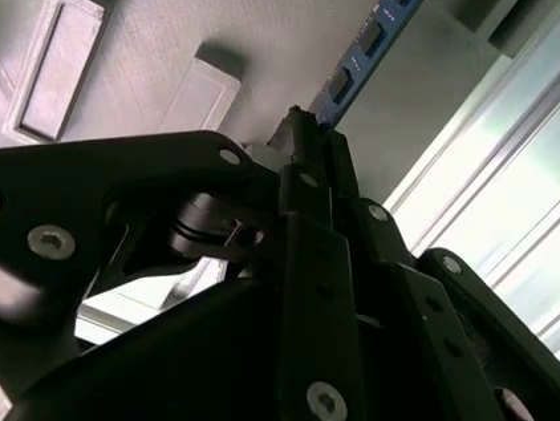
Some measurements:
Which one's nearer, the point at (402, 219) or the grey tray @ (59, 63)? Reply in plain English.
Answer:
the grey tray @ (59, 63)
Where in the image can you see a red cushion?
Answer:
This photo doesn't show any red cushion.
